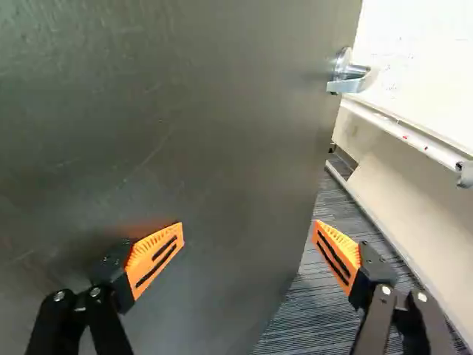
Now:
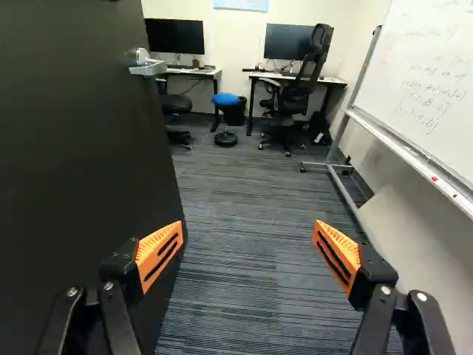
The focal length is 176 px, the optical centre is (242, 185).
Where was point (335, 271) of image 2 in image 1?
on the gripper
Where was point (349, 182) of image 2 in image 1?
[334, 158]
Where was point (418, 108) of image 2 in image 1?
[380, 75]
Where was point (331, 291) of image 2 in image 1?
hidden
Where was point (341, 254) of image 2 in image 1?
on the gripper
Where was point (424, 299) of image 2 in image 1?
on the gripper
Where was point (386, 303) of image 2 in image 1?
on the gripper
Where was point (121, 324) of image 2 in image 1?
on the gripper
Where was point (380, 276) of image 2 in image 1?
on the gripper
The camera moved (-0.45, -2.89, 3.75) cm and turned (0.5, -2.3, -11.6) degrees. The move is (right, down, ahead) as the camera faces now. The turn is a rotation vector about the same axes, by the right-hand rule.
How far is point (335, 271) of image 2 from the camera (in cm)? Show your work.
Same point in image 1: it moves with the camera, so can't triangulate
Depth by eye ≈ 14.0 cm
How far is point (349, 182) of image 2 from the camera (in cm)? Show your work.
Same point in image 1: (334, 158)
Lens distortion: small
Without the rotation = (334, 158) rotated by (-0.5, 2.3, 11.6) degrees = (347, 179)
Parallax in y = 179 - 182 = -3 px, too small to triangulate
Depth by eye ≈ 181.3 cm
